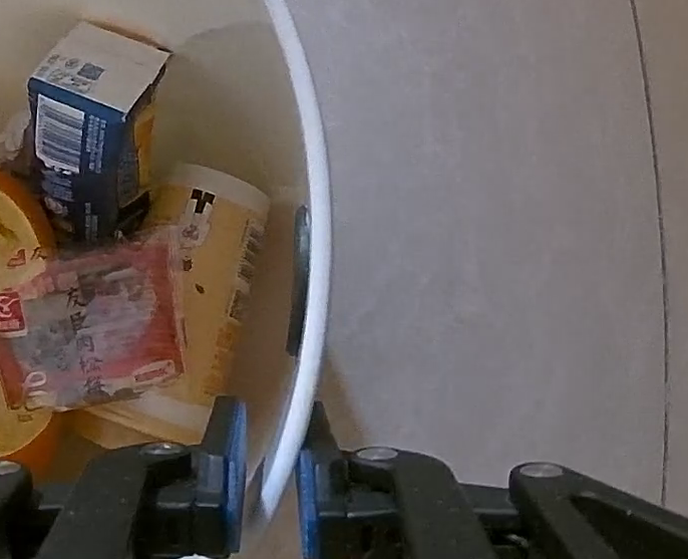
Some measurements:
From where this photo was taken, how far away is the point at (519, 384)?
roughly 39.5 centimetres
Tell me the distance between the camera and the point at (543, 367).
roughly 39.6 centimetres
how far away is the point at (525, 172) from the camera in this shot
roughly 40.4 centimetres
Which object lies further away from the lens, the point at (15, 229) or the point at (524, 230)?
the point at (524, 230)
